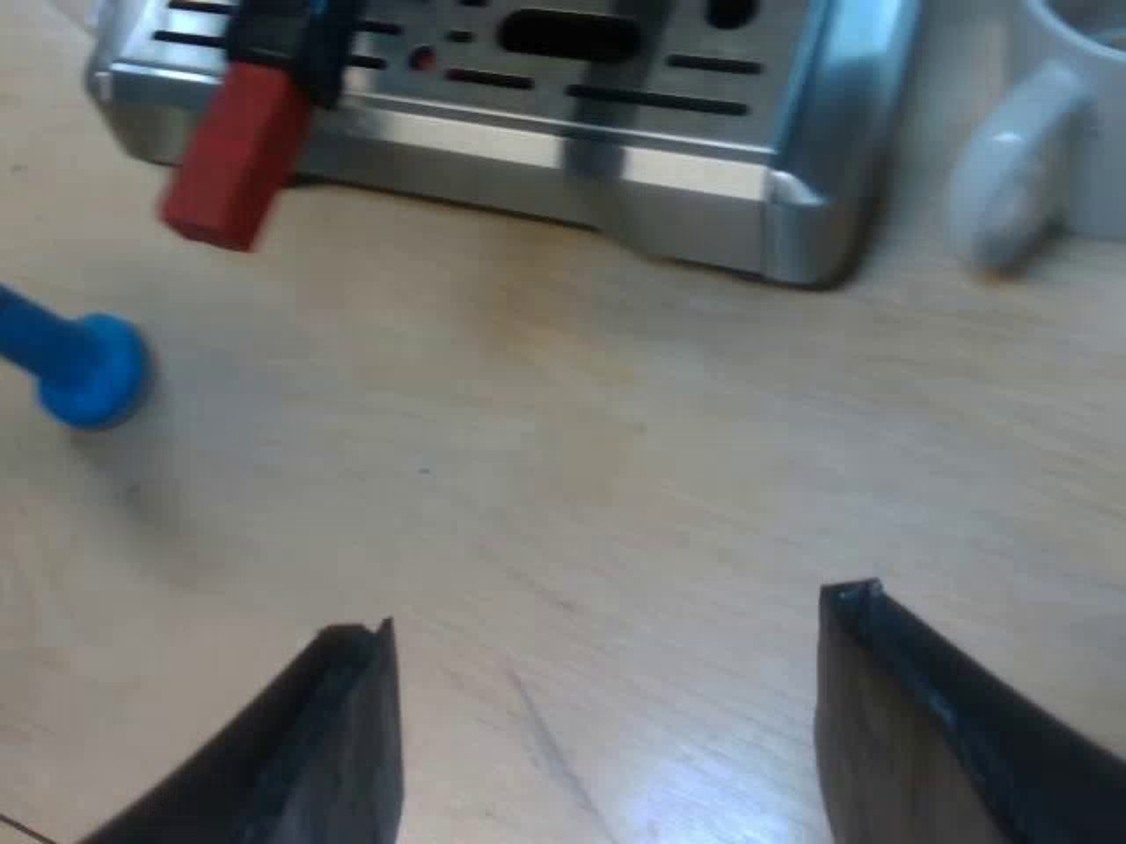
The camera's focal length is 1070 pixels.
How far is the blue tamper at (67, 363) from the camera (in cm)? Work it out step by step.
Physical span ≈ 4.2 cm
Endpoints: (53, 415), (81, 317)
Apparent span = √((81 − 53)² + (415 − 317)²) = 102 px
Distance = focal length × physical span / apparent span = 1070 × 4.2 / 102 = 44.1 cm
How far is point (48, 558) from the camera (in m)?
0.445
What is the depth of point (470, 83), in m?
0.390
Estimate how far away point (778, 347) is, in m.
0.386
